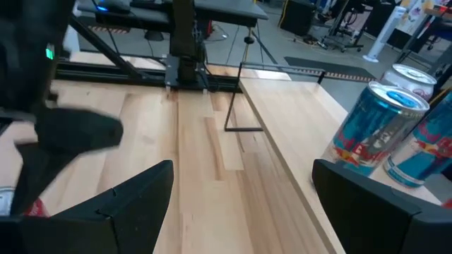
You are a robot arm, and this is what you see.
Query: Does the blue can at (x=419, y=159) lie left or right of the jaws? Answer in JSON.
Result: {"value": "right"}
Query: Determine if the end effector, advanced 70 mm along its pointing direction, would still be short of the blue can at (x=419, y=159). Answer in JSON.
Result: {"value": true}
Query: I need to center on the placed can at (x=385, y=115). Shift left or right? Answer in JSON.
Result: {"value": "right"}
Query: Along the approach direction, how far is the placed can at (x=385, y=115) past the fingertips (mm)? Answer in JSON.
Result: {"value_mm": 96}
